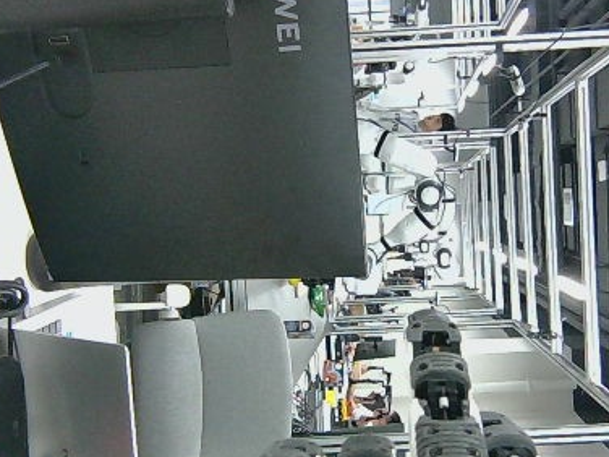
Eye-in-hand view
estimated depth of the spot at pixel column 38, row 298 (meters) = 0.914
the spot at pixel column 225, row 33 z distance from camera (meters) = 0.638
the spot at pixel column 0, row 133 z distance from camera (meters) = 0.872
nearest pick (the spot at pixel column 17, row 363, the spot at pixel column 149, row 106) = spot at pixel column 149, row 106
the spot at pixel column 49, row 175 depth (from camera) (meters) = 0.735
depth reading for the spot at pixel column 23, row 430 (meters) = 0.810
